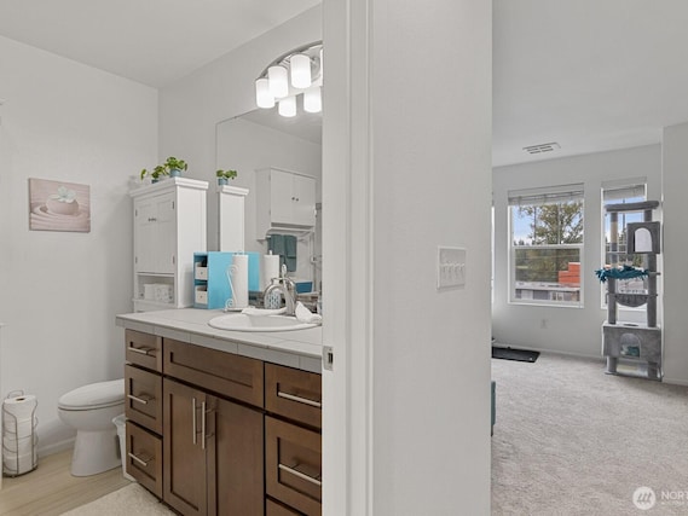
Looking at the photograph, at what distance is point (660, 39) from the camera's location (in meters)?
2.34

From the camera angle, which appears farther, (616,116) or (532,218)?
(532,218)

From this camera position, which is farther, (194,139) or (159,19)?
(194,139)

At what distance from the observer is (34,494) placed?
7.36 ft

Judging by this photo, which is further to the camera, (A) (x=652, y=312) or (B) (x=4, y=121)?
(A) (x=652, y=312)

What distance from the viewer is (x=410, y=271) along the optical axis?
1041mm

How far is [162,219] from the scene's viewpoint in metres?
2.83

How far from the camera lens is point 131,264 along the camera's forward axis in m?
3.24

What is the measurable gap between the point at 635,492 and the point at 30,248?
12.5ft

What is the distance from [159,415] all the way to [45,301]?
1.50 metres

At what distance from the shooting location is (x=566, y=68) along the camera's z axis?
272cm

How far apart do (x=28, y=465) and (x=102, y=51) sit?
2621mm

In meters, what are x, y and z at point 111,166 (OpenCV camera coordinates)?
(-1.72, -0.68, 3.12)

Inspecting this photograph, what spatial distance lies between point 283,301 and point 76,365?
174 centimetres

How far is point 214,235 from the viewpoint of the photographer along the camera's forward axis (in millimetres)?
2819

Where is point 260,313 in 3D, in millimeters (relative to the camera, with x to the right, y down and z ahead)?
(-428, 287, 2143)

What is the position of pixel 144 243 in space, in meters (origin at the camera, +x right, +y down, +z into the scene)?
(-1.44, -0.10, 3.02)

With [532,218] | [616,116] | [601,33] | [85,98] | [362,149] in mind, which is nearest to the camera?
[362,149]

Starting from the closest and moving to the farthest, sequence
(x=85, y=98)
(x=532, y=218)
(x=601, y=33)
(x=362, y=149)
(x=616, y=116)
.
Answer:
(x=362, y=149) → (x=601, y=33) → (x=85, y=98) → (x=616, y=116) → (x=532, y=218)

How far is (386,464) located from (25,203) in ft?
9.52

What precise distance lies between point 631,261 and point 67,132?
17.6 feet

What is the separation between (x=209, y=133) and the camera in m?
2.94

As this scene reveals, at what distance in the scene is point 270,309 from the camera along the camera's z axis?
225cm
